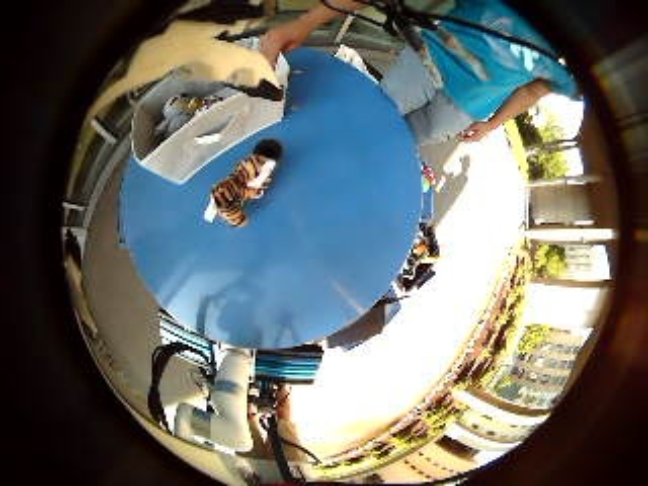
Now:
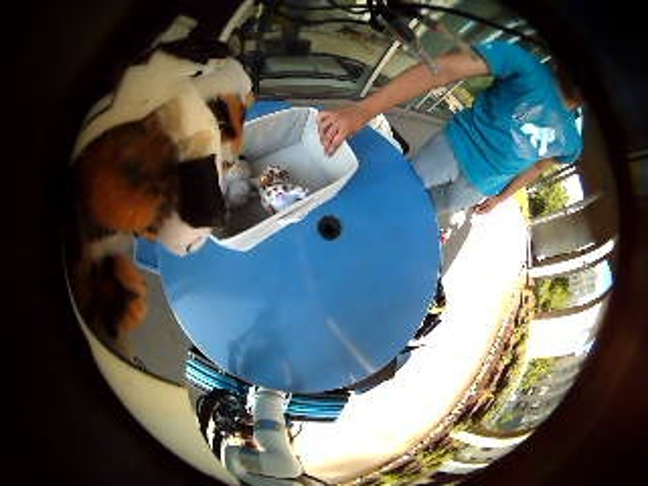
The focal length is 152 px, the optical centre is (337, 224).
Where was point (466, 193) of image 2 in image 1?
[449, 113]
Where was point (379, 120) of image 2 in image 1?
[349, 54]
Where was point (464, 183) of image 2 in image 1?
[444, 99]
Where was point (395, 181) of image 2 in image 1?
[358, 101]
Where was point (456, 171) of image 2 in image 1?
[432, 85]
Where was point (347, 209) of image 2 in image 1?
[291, 130]
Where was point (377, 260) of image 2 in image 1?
[333, 185]
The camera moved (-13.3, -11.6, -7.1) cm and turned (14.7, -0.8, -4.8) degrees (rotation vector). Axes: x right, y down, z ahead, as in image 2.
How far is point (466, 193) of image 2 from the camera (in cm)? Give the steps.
Same point in image 1: (449, 113)
Lens distortion: too large to triangulate
Estimated depth ≈ 53.3 cm
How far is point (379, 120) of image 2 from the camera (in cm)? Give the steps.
Same point in image 1: (349, 54)
Lens distortion: too large to triangulate
Estimated depth ≈ 92.8 cm
